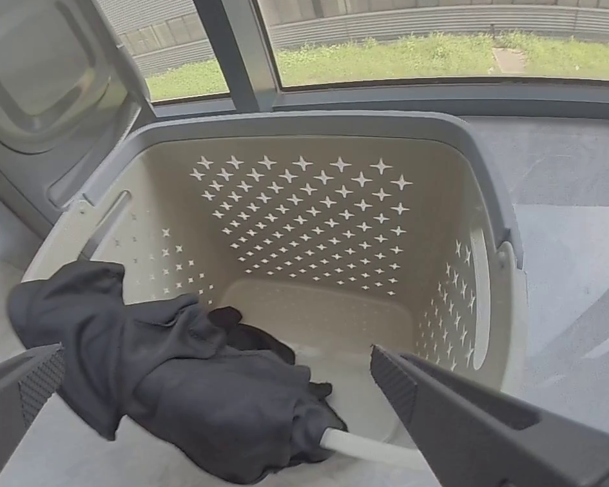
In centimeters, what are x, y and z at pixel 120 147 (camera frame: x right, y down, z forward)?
(-20.9, -10.7, 33.4)

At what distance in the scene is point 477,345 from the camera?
8.68 inches

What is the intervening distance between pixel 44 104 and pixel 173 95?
0.577m

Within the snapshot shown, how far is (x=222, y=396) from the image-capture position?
0.201m

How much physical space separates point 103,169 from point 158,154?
71 mm

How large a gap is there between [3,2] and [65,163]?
11.04 inches

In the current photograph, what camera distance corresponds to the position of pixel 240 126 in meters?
0.325

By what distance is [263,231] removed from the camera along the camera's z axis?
47.4 cm

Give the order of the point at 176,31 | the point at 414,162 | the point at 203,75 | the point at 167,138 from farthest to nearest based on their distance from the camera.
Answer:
1. the point at 203,75
2. the point at 176,31
3. the point at 167,138
4. the point at 414,162

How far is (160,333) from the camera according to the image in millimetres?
244

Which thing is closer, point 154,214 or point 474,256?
point 474,256

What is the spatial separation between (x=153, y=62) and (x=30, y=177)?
61.0cm

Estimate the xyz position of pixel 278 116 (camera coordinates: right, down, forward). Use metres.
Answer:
(-0.021, -0.121, 0.307)

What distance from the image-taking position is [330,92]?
2.707 feet

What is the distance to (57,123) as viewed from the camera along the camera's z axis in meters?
0.414

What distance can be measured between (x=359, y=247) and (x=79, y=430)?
1.866 feet

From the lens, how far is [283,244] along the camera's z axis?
491mm

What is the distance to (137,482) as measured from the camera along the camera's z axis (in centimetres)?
43.7

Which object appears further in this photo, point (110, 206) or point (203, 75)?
point (203, 75)

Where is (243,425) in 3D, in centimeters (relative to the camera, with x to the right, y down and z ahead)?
(-3.1, 11.0, 19.1)

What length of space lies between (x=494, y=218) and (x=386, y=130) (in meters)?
0.120

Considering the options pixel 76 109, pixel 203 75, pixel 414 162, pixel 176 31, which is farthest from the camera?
pixel 203 75

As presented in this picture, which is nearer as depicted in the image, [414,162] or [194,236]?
[414,162]
